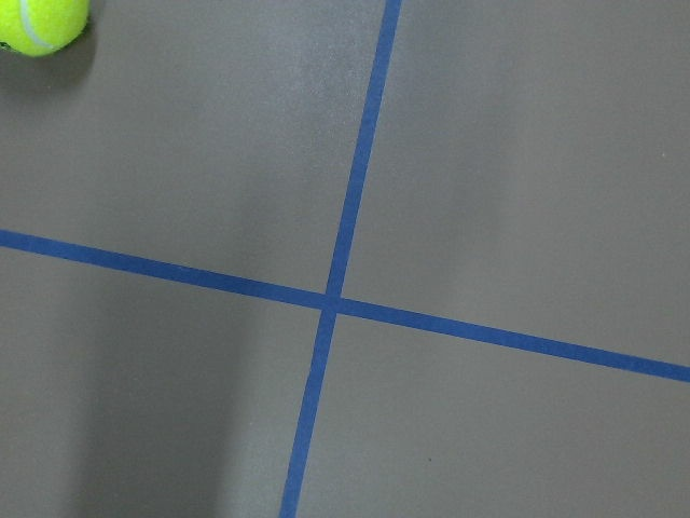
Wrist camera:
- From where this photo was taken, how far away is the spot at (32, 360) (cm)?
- 30.0 centimetres
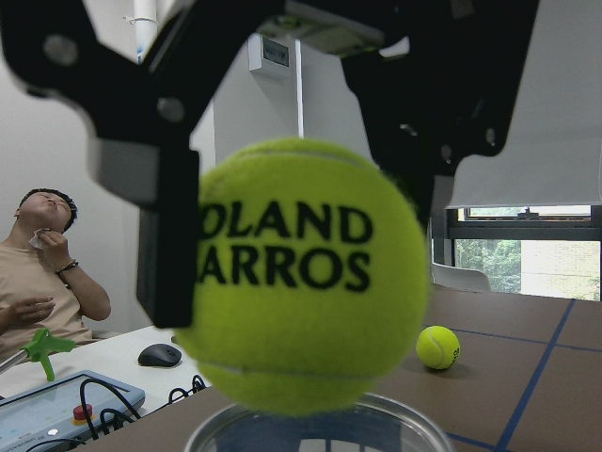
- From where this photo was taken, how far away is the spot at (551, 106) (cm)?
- 221.2 centimetres
